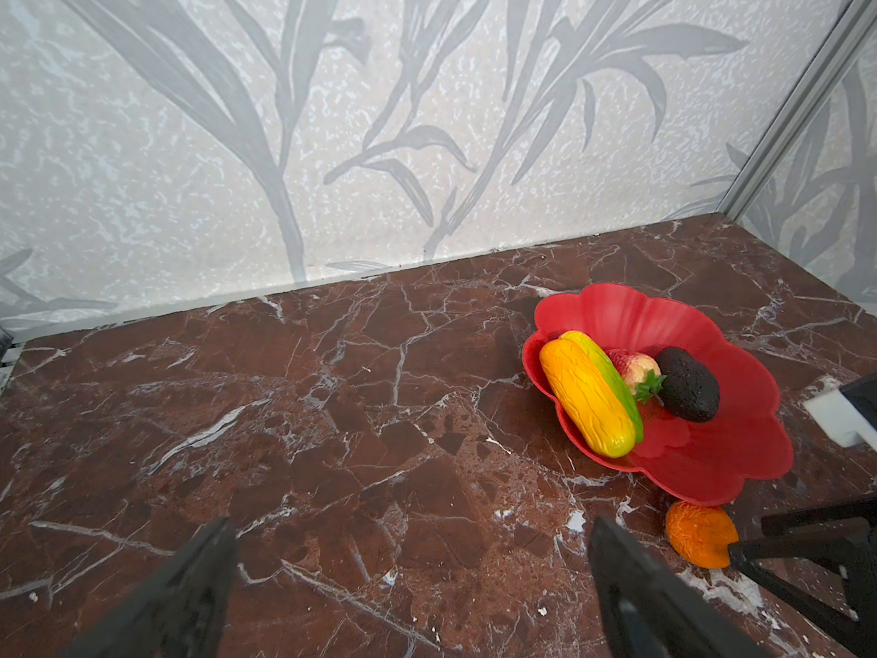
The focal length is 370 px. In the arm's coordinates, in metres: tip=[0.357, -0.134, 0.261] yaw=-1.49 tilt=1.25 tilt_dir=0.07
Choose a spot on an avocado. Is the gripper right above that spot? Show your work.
Avocado: at (690, 393)
Where the gripper would land: below the image
Error right in the image ≈ 0.287 m
Error up in the image ≈ 0.183 m
Image right, in the arm's axes = (cos(yaw), sin(yaw)) = (cos(-1.49), sin(-1.49)) = (0.081, -0.997)
Image up, in the arm's axes = (-sin(yaw), cos(yaw)) = (0.997, 0.081)
Move = error right * image right + error up * image up = 0.287 * (0.081, -0.997) + 0.183 * (0.997, 0.081) = (0.206, -0.271) m
Goal = tip + move = (0.357, -0.134) + (0.206, -0.271) = (0.563, -0.405) m
Length of the move = sqrt(0.206^2 + (-0.271)^2) = 0.340 m
Lined up (within 0.02 m)? 0.340 >= 0.02, so no
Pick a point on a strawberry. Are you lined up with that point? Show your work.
Strawberry: at (639, 368)
Where the gripper would land: below the image
Error right in the image ≈ 0.248 m
Error up in the image ≈ 0.213 m
Image right, in the arm's axes = (cos(yaw), sin(yaw)) = (cos(-1.49), sin(-1.49)) = (0.081, -0.997)
Image up, in the arm's axes = (-sin(yaw), cos(yaw)) = (0.997, 0.081)
Move = error right * image right + error up * image up = 0.248 * (0.081, -0.997) + 0.213 * (0.997, 0.081) = (0.232, -0.230) m
Goal = tip + move = (0.357, -0.134) + (0.232, -0.230) = (0.589, -0.364) m
Length of the move = sqrt(0.232^2 + (-0.230)^2) = 0.327 m
Lined up (within 0.02 m)? 0.327 >= 0.02, so no
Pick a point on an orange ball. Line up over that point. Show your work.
Orange ball: at (701, 528)
Where the gripper would land: below the image
Error right in the image ≈ 0.241 m
Error up in the image ≈ 0.070 m
Image right, in the arm's axes = (cos(yaw), sin(yaw)) = (cos(-1.49), sin(-1.49)) = (0.081, -0.997)
Image up, in the arm's axes = (-sin(yaw), cos(yaw)) = (0.997, 0.081)
Move = error right * image right + error up * image up = 0.241 * (0.081, -0.997) + 0.070 * (0.997, 0.081) = (0.089, -0.235) m
Goal = tip + move = (0.357, -0.134) + (0.089, -0.235) = (0.446, -0.369) m
Length of the move = sqrt(0.089^2 + (-0.235)^2) = 0.251 m
Already lined up (within 0.02 m)? 0.251 >= 0.02, so no
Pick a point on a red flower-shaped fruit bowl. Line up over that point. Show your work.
Red flower-shaped fruit bowl: at (697, 458)
Where the gripper would land: below the image
Error right in the image ≈ 0.291 m
Error up in the image ≈ 0.139 m
Image right, in the arm's axes = (cos(yaw), sin(yaw)) = (cos(-1.49), sin(-1.49)) = (0.081, -0.997)
Image up, in the arm's axes = (-sin(yaw), cos(yaw)) = (0.997, 0.081)
Move = error right * image right + error up * image up = 0.291 * (0.081, -0.997) + 0.139 * (0.997, 0.081) = (0.162, -0.279) m
Goal = tip + move = (0.357, -0.134) + (0.162, -0.279) = (0.519, -0.413) m
Length of the move = sqrt(0.162^2 + (-0.279)^2) = 0.323 m
Already lined up (within 0.02 m)? 0.323 >= 0.02, so no
